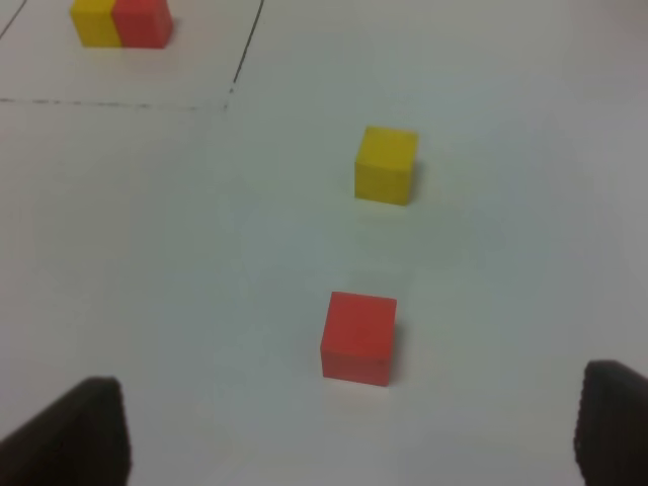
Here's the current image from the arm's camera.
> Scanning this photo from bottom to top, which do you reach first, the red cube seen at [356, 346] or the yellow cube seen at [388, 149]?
The red cube
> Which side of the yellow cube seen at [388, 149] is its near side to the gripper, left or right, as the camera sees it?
Left
